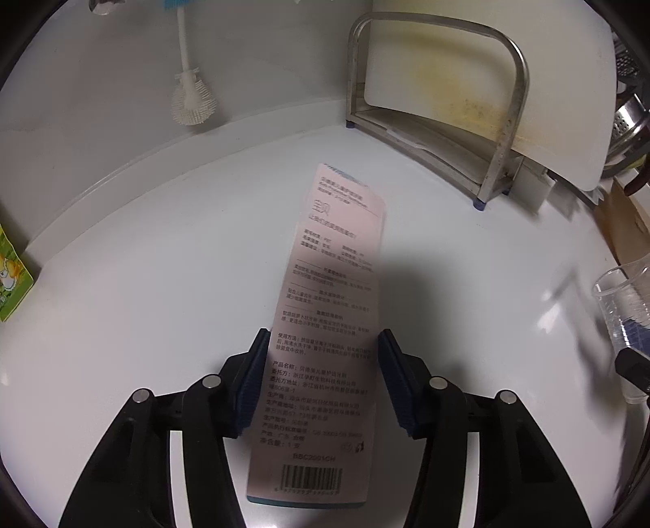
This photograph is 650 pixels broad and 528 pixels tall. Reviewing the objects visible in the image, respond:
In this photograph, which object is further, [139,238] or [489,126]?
[139,238]

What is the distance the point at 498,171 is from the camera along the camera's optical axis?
6.44 inches

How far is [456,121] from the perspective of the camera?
0.18m

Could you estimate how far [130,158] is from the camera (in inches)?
7.45

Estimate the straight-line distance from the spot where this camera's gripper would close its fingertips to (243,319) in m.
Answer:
0.05

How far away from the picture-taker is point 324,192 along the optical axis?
0.512 feet

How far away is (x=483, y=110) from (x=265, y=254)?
218mm

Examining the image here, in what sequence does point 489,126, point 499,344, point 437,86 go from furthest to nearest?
point 437,86, point 489,126, point 499,344

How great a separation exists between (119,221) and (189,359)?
0.637 ft

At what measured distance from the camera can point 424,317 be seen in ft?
0.45

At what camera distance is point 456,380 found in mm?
113

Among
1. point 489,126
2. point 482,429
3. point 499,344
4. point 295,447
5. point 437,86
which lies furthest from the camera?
point 437,86

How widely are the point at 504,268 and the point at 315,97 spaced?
293mm

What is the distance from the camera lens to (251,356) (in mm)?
95

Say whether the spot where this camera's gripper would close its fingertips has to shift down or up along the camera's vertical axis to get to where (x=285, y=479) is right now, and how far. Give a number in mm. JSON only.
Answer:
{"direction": "down", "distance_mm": 52}

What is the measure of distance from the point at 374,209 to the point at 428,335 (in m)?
0.10

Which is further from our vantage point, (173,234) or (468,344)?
(173,234)

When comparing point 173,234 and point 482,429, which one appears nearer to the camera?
point 482,429

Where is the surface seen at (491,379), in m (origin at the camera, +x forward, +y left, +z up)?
(0.111, -0.096, -0.062)

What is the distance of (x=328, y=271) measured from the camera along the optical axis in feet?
0.45

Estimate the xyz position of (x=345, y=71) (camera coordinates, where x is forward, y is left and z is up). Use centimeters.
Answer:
(25.4, -2.7, 27.0)

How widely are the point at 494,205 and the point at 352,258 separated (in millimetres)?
179

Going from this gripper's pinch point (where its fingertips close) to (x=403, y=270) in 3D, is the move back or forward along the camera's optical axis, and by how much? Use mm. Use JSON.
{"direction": "forward", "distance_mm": 27}

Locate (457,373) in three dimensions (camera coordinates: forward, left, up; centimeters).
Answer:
(11.5, -7.3, -5.6)

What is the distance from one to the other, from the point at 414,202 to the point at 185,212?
0.672 ft

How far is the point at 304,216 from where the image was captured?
0.468 ft

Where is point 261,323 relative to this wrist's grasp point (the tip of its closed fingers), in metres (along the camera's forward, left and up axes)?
(0.005, 0.036, 0.006)
